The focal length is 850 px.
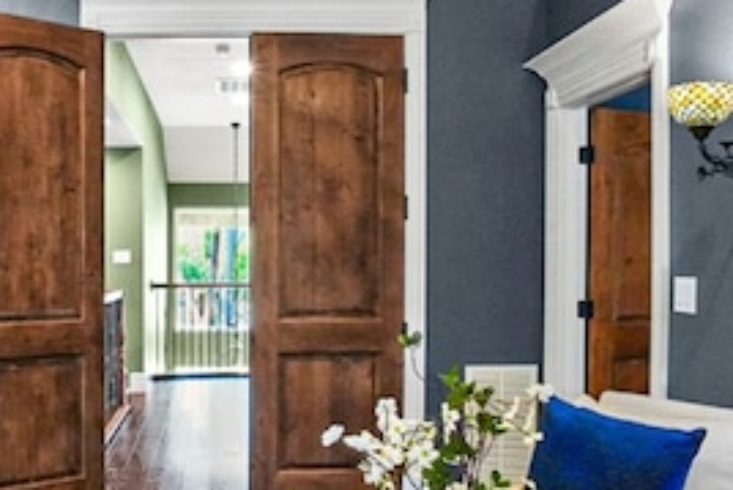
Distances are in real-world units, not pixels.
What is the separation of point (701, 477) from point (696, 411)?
33 cm

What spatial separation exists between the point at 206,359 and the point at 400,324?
585cm

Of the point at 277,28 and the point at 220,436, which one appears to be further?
the point at 220,436

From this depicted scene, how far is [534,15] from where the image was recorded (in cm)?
454

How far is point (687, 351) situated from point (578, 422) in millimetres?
813

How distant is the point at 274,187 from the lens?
13.8 feet

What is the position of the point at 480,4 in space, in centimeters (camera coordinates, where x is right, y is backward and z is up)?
(53, -451, 120)

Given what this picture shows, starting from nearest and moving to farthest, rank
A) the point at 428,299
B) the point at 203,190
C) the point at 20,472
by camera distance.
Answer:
the point at 20,472, the point at 428,299, the point at 203,190

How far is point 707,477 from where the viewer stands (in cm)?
249

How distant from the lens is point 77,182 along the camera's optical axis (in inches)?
154

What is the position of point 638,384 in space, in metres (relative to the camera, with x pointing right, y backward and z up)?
(1.32, -4.60, -0.71)

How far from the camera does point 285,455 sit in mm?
4205

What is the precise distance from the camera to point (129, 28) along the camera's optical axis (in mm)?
4204

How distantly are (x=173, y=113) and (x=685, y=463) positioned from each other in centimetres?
816

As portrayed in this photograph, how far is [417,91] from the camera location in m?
4.43

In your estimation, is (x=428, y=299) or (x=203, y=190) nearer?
(x=428, y=299)

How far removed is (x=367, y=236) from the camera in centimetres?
433

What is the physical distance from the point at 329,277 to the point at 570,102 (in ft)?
4.58

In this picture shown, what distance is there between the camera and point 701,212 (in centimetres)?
314

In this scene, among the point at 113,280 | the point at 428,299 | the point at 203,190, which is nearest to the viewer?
the point at 428,299

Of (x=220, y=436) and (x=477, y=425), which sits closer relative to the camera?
(x=477, y=425)

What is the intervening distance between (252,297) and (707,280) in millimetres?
1999

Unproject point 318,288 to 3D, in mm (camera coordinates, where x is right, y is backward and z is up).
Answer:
(-258, -4265, -220)
